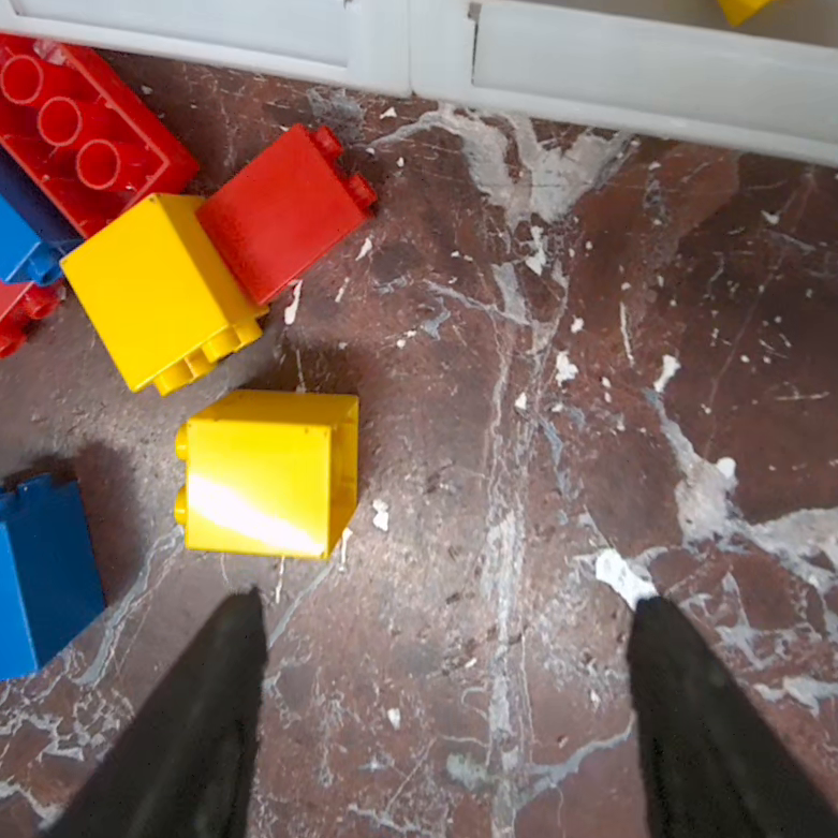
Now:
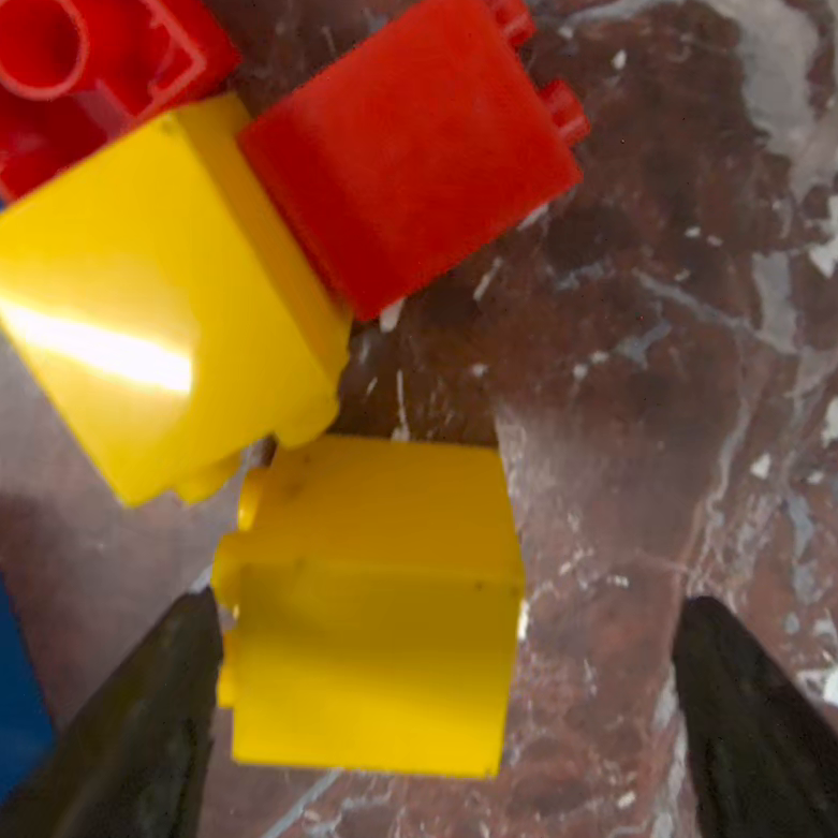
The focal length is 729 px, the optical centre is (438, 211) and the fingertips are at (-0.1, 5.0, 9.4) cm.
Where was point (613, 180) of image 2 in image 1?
[405, 228]
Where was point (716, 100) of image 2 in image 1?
[456, 178]
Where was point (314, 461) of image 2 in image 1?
[244, 395]
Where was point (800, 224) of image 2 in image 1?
[517, 245]
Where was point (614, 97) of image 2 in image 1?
[400, 182]
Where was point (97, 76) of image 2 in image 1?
[126, 180]
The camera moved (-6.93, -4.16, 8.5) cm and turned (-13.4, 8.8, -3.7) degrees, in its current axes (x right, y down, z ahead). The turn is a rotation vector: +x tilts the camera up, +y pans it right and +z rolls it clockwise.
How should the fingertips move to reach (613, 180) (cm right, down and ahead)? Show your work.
Match in image 1: (405, 228)
Lens distortion: small
With the camera's turn undone = (405, 228) rotated by (13.4, -8.8, 3.7) degrees = (293, 48)
Parallax in x = 293 - 613 = -320 px
Pixels from centre = 293 - 438 = -145 px
Depth = (focal length * move right - pixels from centre * move ahead) / parallax = (729 * (-6.93) - (-145) * 8.5) / (-320) = (-5051.97 - (-1232.5)) / (-320) = -3819.47 / (-320) = 11.9 cm
Right of the camera = (x - centre x) * depth / focal length = (613 - 438) * 11.9 / 729 = 2.9 cm
Down from the camera = (y - centre y) * depth / focal length = (180 - 211) * 11.9 / 729 = -0.5 cm
Offset = (right, down, depth) - fingertips = (2.9, -0.5, 11.9) - (-0.1, 5.0, 9.4) = (3.0, -5.5, 2.5) cm
Between the fingers? no
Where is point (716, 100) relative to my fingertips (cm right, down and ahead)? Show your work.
Match in image 1: (456, 178)
Lens distortion: small
With the camera's turn undone = (456, 178) rotated by (13.4, -8.8, 3.7) degrees = (349, -2)
Parallax in x = 349 - 716 = -367 px
Pixels from centre = 349 - 438 = -89 px
Depth = (focal length * move right - pixels from centre * move ahead) / parallax = (729 * (-6.93) - (-89) * 8.5) / (-367) = (-5051.97 - (-756.5)) / (-367) = -4295.47 / (-367) = 11.7 cm
Right of the camera = (x - centre x) * depth / focal length = (716 - 438) * 11.7 / 729 = 4.5 cm
Down from the camera = (y - centre y) * depth / focal length = (100 - 211) * 11.7 / 729 = -1.8 cm
Offset = (right, down, depth) - fingertips = (4.5, -1.8, 11.7) - (-0.1, 5.0, 9.4) = (4.6, -6.8, 2.3) cm
Between the fingers? no
